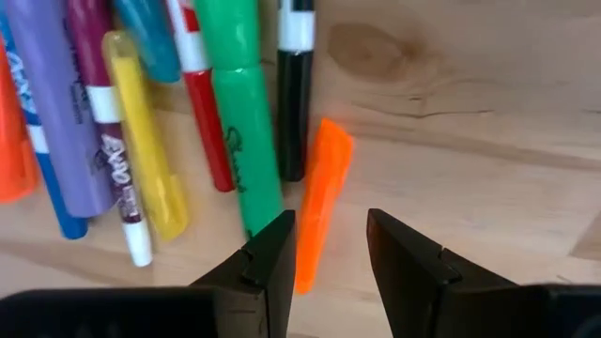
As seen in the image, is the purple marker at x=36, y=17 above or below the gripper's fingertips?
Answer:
In the image, the purple marker at x=36, y=17 is above the gripper's fingertips.
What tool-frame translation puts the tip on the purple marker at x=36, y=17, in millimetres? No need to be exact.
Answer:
93 mm left, 66 mm up and 7 mm forward in the gripper frame.
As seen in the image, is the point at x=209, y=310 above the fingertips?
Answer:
No.
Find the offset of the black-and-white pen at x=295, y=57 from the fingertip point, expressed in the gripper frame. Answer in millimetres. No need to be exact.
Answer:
Shift 14 mm left, 55 mm up and 4 mm forward.
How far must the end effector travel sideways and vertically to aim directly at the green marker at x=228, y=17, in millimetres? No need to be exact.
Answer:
Needs 33 mm left and 66 mm up to point at the green marker at x=228, y=17.
